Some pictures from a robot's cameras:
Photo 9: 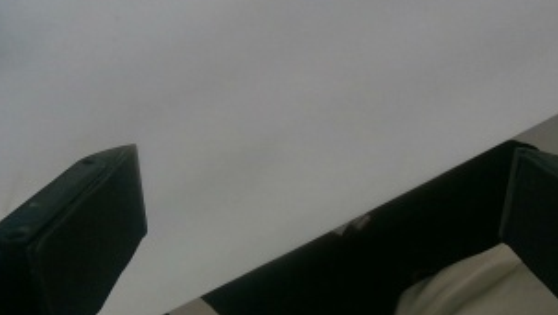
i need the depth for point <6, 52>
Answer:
9.9 inches
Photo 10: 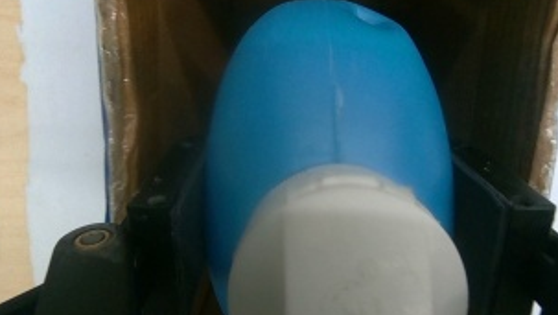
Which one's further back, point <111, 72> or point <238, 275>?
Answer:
point <111, 72>
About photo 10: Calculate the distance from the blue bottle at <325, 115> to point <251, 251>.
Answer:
1.1 inches
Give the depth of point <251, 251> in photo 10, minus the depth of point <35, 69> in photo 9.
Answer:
-7.6 inches
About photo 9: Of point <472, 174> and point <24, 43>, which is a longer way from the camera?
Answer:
point <472, 174>
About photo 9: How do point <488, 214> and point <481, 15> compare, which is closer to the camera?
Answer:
point <481, 15>
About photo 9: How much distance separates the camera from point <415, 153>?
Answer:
11.5 inches
